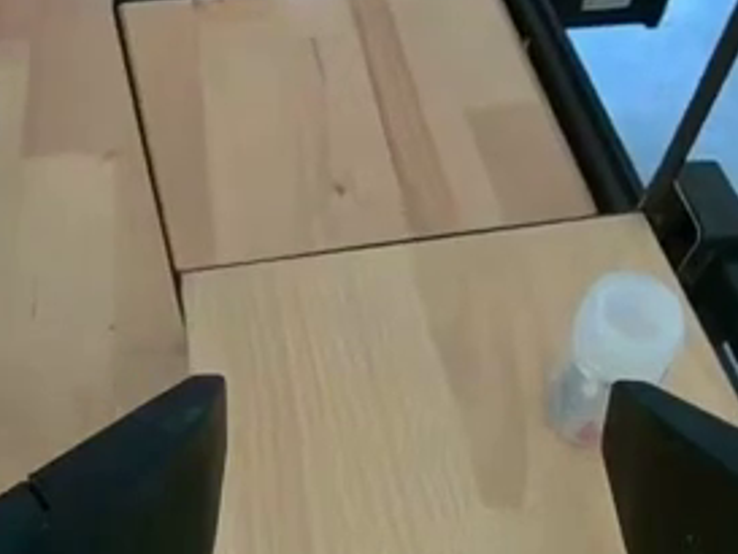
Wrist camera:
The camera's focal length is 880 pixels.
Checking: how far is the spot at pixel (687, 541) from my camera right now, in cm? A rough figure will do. 9
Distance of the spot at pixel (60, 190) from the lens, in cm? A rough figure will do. 43
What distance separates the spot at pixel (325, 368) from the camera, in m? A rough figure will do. 0.33
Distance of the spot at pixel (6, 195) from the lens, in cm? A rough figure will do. 43
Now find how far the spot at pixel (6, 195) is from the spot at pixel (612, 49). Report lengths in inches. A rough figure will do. 39
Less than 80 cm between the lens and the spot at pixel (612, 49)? no
